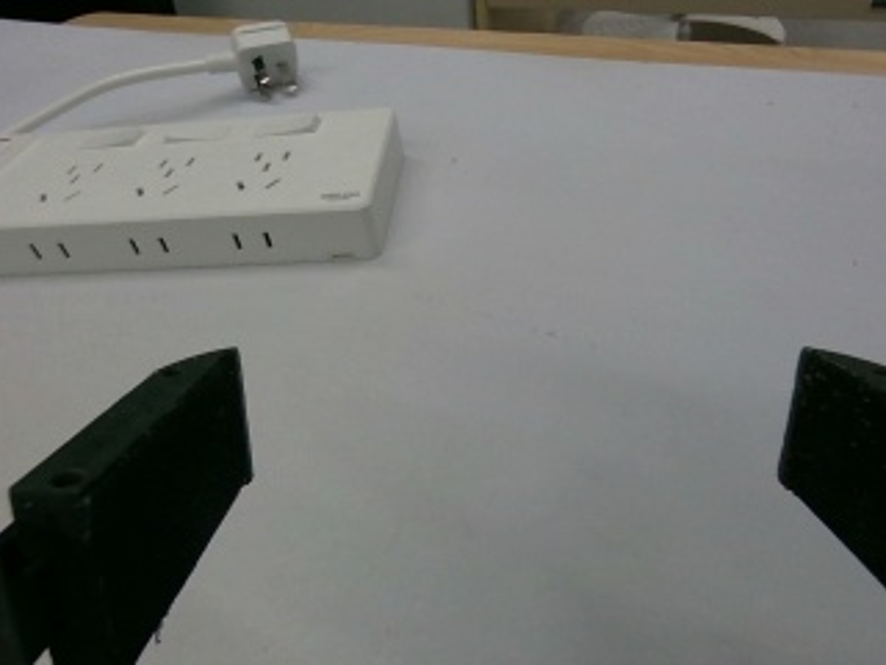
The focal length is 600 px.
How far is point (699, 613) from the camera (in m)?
0.131
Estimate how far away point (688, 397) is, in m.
0.174
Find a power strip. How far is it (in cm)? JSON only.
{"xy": [267, 189], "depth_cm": 23.8}
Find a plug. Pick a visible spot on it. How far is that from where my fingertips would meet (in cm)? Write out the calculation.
Where the fingertips would meet: at (506, 367), depth ≈ 11.2 cm
Plug: at (261, 40), depth ≈ 35.1 cm
Forward = object depth - fingertip depth = 35.1 - 11.2 = 23.9 cm
Right of the fingertips ≈ -12.4 cm
Down from the fingertips ≈ -17.8 cm
Total distance = sqrt(forward^2 + right^2 + down^2) = sqrt(23.9^2 + (-12.4)^2 + (-17.8)^2) = 32.3 cm
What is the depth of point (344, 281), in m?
0.229
